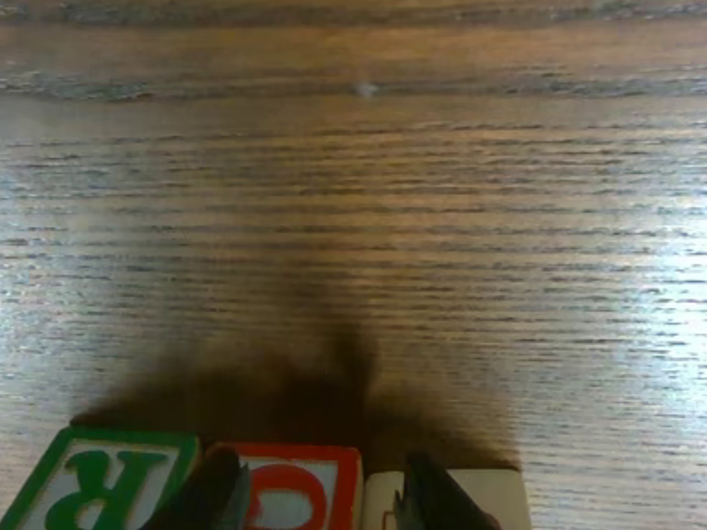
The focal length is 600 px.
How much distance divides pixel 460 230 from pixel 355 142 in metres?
0.020

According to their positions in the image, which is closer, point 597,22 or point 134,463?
point 597,22

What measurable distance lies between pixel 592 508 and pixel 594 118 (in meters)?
0.077

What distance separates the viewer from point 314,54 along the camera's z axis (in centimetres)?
7.8

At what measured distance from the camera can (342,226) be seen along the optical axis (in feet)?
0.295

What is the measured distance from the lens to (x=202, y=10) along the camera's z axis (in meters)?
0.076

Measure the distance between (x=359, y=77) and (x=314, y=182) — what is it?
1.6 cm

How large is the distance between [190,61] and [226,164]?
15mm

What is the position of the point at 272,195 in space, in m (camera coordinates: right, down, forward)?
(-0.012, -0.010, 0.088)

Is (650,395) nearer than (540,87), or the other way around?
(540,87)

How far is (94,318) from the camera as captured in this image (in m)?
0.104

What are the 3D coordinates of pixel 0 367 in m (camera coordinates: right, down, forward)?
(-0.069, 0.020, 0.112)

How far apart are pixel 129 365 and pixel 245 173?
4.7cm

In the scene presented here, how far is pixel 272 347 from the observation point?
0.103 m

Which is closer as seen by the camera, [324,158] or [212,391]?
[324,158]

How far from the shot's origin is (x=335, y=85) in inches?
3.12

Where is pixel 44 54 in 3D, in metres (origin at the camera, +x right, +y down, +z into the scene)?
(-0.043, -0.030, 0.080)

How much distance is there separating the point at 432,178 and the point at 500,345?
32mm

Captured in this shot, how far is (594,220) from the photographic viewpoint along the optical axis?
8.6 cm

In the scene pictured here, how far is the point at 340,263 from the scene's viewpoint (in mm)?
93

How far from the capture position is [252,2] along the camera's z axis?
0.075m
